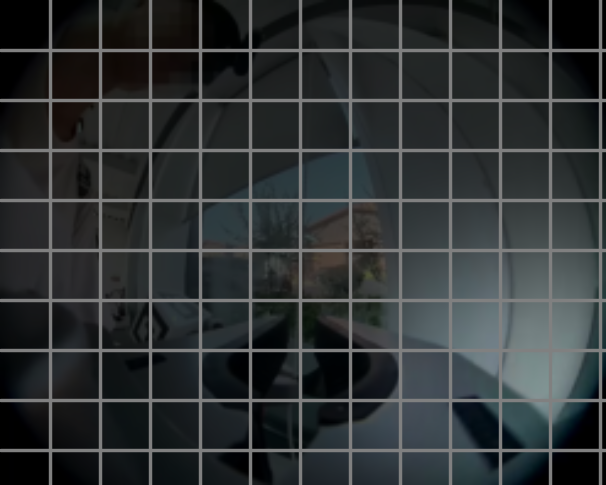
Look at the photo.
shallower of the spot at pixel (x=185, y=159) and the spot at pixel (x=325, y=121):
spot at pixel (x=325, y=121)
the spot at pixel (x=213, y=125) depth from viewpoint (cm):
69
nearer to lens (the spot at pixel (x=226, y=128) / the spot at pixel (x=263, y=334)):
spot at pixel (x=263, y=334)
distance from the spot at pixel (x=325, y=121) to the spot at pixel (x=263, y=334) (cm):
45
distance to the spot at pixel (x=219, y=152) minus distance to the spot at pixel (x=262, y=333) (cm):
45
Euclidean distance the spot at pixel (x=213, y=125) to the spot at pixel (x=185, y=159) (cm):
36
